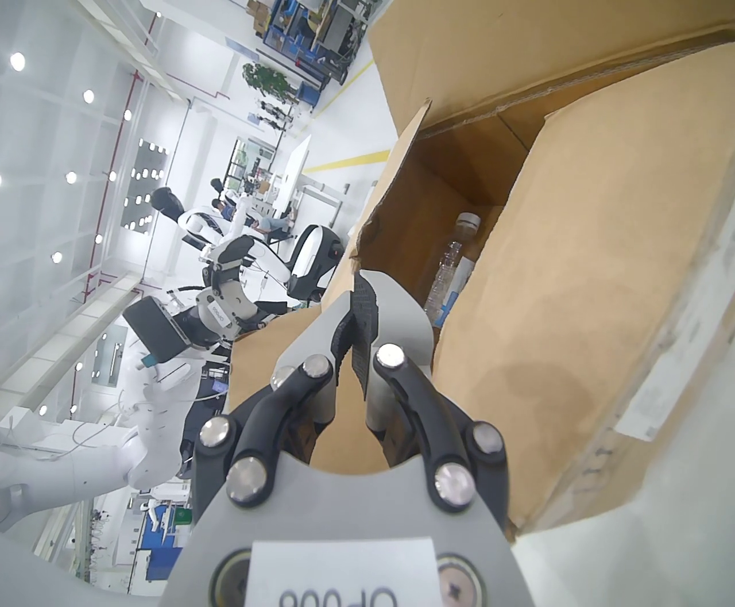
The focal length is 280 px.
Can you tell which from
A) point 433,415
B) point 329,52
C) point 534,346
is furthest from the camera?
point 329,52

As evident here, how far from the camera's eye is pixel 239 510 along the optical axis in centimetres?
5.2

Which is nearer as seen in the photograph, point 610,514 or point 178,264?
point 610,514

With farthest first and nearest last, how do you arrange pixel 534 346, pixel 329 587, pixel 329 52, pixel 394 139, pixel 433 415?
pixel 329 52 → pixel 394 139 → pixel 534 346 → pixel 433 415 → pixel 329 587

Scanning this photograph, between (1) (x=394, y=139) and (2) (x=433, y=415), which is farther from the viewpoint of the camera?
(1) (x=394, y=139)

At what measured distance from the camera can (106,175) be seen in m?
5.85

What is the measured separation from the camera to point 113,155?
5770 millimetres

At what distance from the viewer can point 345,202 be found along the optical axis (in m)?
2.79

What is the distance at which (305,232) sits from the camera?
2.51 m

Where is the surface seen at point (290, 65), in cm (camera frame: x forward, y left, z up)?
(505.6, 129.4, 435.4)

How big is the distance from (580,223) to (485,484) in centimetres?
14.5

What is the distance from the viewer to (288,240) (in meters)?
4.65

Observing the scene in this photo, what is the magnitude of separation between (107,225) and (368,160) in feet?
22.28

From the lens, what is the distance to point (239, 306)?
1.191 feet

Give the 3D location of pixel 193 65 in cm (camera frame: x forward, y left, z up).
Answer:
(563.7, 358.2, 494.9)

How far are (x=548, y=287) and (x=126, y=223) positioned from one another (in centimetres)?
831.4

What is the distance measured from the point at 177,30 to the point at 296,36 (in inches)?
115.49

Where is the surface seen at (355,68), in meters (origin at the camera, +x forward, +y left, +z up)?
(4.153, 0.030, 3.520)

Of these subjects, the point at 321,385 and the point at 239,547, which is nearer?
the point at 239,547

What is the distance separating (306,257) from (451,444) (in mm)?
2335

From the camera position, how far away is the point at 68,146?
461.6 cm

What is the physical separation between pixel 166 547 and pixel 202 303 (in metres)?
5.94

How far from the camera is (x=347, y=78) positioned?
4384 mm
